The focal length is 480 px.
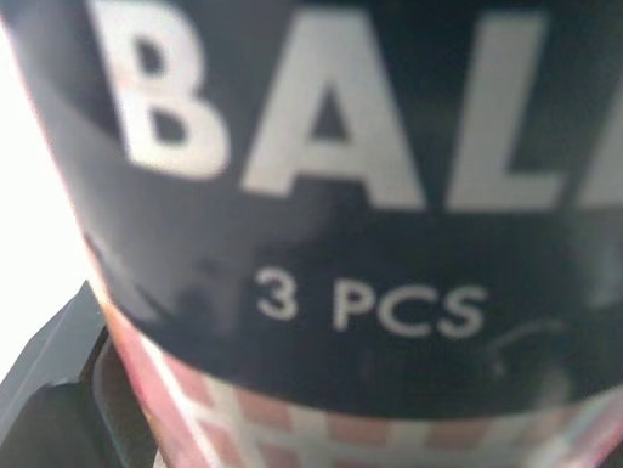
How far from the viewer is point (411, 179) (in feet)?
0.149

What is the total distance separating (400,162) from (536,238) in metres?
0.017

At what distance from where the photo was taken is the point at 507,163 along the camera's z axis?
4.4 centimetres

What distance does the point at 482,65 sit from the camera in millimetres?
39

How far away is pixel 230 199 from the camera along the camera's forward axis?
0.164 feet

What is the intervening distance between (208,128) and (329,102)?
12 millimetres

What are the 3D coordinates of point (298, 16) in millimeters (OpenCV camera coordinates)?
(-1, -18, 40)

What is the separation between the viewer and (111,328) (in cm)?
5.8

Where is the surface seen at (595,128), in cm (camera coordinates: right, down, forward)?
(2.6, -1.0, 4.3)

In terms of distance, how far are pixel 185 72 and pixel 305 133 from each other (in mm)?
13

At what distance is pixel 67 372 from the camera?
58 millimetres

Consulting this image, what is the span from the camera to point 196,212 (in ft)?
0.170

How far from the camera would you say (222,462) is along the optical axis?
6.2 centimetres

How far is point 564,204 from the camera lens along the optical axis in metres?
0.047

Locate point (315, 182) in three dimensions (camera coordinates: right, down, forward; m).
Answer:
(0.000, -0.005, 0.047)

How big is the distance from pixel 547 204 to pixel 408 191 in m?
0.014
